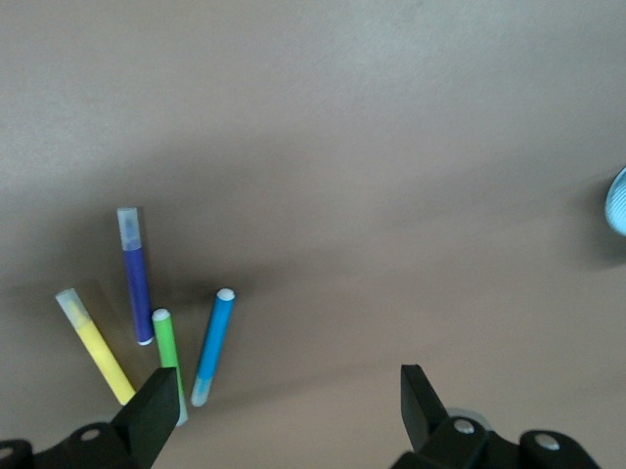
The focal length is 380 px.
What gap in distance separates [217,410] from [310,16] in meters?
0.382

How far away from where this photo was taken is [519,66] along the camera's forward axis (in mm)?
300

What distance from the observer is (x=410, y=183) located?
1.074ft

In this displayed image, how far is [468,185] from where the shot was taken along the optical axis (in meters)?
0.330

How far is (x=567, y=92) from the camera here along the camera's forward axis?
308 mm

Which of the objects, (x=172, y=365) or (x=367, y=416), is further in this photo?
(x=367, y=416)

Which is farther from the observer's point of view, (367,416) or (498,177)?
(367,416)

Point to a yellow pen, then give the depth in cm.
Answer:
(96, 348), 35.0 cm

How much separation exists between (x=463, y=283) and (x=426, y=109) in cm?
16.7

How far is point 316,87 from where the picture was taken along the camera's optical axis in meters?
0.298

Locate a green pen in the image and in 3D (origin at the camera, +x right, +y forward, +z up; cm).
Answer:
[167,357], at (-14.0, 35.8, -11.5)

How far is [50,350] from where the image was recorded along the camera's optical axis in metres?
0.363

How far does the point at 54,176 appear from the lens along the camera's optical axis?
1.017 feet

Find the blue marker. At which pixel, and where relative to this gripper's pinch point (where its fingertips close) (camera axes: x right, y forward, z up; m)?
(213, 348), offset (-0.086, 0.196, -0.047)

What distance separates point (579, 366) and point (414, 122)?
1.065 ft

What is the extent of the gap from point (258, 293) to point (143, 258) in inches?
4.23

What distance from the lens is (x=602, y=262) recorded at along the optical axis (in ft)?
1.191

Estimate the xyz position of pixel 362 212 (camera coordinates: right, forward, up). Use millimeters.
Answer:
(42, 334, 21)

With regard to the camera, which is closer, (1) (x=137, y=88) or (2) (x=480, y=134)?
(1) (x=137, y=88)

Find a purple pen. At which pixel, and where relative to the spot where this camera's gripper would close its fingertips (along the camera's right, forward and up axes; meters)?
(135,278), offset (-0.146, 0.166, 0.022)

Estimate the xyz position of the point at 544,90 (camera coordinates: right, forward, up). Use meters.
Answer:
(0.188, 0.307, 0.120)
